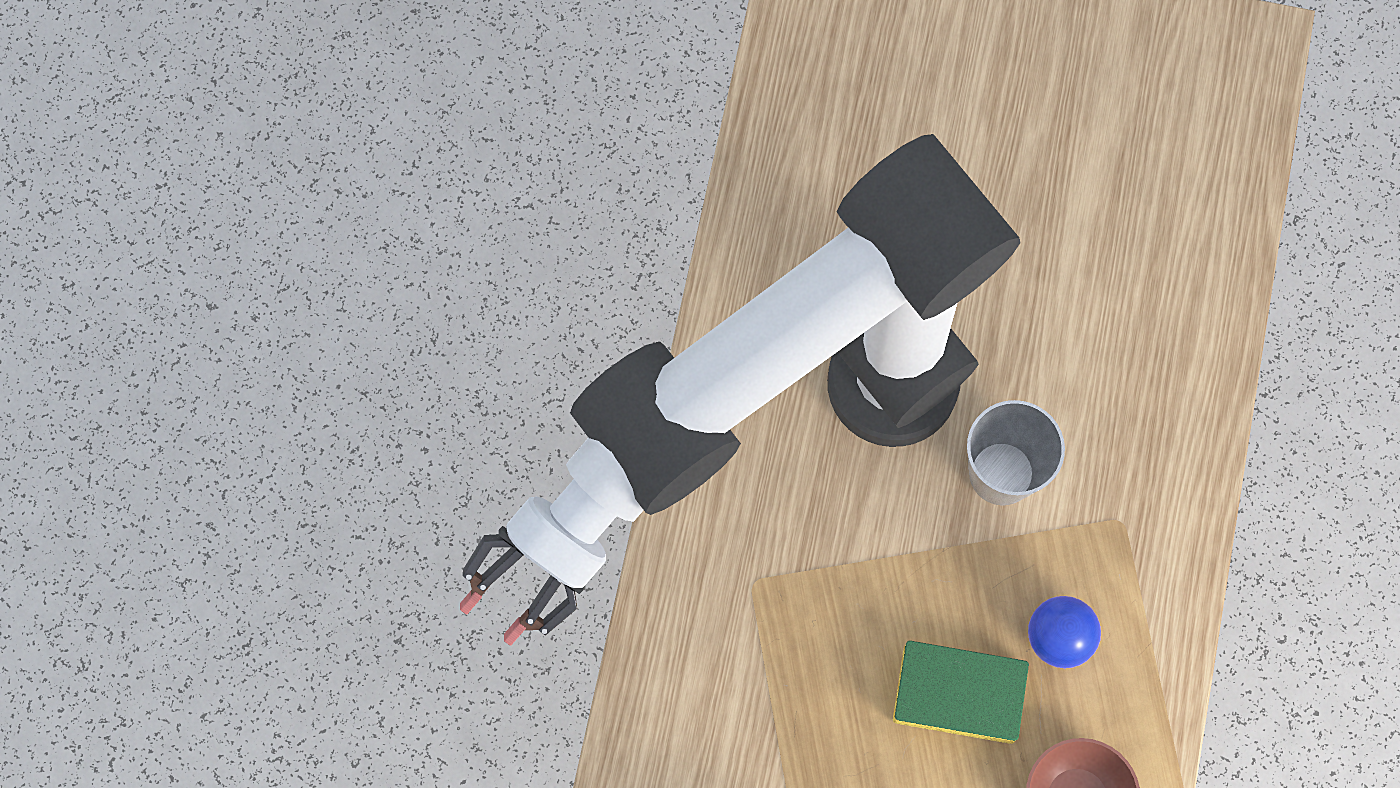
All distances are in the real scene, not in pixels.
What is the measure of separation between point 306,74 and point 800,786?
131.0 cm

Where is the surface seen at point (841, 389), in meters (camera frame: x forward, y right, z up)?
(2.199, 0.135, 0.004)

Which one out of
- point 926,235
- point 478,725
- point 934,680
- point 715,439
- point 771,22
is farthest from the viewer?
point 478,725

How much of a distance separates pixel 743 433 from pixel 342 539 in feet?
2.602

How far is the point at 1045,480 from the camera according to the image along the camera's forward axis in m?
2.123

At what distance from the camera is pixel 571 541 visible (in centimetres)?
188.6

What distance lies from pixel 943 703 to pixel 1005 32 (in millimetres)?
688

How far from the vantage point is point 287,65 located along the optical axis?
9.848 ft

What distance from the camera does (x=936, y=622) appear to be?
7.135 ft

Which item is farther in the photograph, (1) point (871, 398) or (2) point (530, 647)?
(2) point (530, 647)

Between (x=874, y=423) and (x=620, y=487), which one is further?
(x=874, y=423)

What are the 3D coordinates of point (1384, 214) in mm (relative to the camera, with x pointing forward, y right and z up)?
(2944, 874, 229)

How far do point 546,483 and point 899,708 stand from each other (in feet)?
2.759

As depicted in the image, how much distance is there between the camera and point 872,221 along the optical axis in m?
1.739

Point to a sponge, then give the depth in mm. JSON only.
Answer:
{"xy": [961, 692], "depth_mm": 2128}

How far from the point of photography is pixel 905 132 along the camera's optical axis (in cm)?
230.4

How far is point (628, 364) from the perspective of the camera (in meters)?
1.855

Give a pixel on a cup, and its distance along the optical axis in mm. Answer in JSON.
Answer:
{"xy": [1013, 451], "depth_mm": 2215}

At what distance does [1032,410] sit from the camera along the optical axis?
2.128 meters
